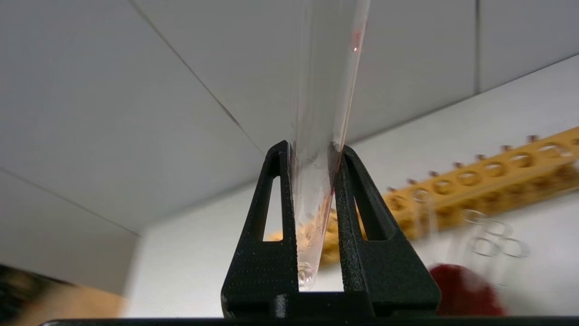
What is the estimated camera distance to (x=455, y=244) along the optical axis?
0.39 metres

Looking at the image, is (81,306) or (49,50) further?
(81,306)

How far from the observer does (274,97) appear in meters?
0.50

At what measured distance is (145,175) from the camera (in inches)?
23.75

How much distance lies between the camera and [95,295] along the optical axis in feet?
6.09

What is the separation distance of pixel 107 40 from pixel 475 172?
510mm

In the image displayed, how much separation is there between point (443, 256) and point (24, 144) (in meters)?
0.69

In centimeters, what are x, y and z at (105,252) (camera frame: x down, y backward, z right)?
(25.9, -81.5, -51.1)

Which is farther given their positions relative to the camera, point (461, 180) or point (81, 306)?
point (81, 306)

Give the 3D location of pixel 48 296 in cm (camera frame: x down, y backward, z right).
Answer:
(96.3, -205.8, -169.7)

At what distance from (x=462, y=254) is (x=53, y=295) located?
8.623 ft

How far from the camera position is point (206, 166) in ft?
1.99

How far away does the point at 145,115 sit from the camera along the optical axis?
49.4 centimetres

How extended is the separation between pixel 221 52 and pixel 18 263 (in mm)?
865

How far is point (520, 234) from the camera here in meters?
0.37

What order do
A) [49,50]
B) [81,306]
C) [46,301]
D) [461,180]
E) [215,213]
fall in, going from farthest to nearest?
1. [46,301]
2. [81,306]
3. [215,213]
4. [49,50]
5. [461,180]

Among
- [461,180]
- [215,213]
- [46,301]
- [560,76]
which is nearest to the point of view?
[461,180]

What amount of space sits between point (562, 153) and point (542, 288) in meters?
0.16

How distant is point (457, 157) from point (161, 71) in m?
0.48

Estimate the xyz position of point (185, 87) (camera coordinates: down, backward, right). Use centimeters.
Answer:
(-11.7, -46.7, -16.3)

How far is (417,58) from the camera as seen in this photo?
458mm

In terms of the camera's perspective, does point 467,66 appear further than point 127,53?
Yes

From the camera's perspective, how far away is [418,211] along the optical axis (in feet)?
1.17
